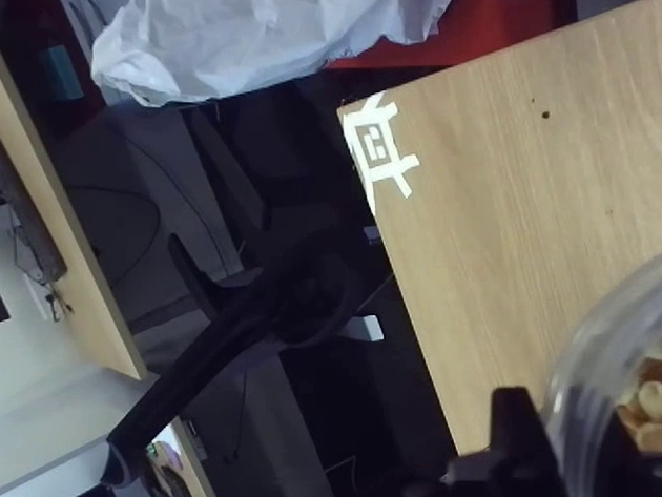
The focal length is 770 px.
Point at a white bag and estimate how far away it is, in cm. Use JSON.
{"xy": [228, 28], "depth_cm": 81.7}
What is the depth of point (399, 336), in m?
2.806
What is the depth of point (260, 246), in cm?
168.7
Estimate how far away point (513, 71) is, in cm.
59.6
